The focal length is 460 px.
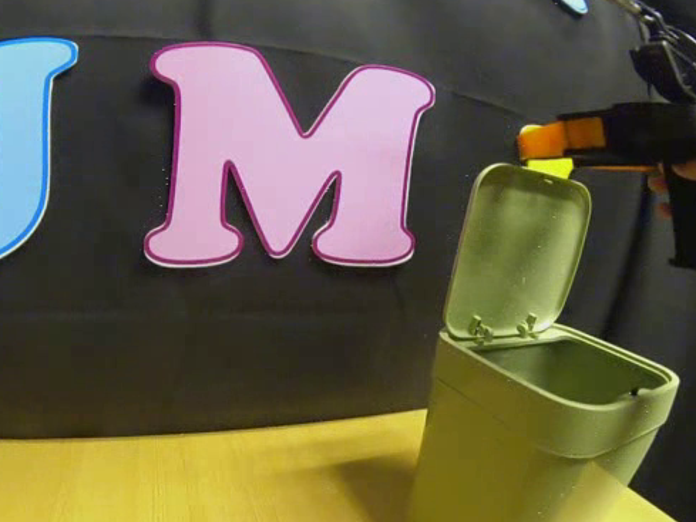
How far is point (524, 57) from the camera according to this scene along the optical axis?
1.910 ft

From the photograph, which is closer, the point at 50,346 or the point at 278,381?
the point at 50,346

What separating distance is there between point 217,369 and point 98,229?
0.272m

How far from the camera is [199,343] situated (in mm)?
563

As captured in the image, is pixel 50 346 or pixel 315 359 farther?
pixel 315 359

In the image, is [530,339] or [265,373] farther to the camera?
[265,373]

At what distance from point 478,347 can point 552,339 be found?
134mm

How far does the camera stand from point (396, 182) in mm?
583

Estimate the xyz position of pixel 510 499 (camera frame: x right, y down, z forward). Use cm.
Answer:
(14.9, 21.1, 31.7)

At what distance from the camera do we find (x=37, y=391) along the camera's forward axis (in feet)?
1.598

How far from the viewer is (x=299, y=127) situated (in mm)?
512

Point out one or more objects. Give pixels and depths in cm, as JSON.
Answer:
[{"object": "green bin", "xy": [530, 462], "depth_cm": 30.2}, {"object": "wooden table", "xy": [201, 505], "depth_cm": 46.4}]

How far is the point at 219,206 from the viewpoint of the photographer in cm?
50.4

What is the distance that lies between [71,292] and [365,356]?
1.388 feet

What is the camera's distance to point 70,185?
418 millimetres

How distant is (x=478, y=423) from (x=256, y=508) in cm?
31.3

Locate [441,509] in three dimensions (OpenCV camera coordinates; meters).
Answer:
(0.113, 0.281, 0.403)

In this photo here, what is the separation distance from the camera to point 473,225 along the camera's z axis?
422 millimetres
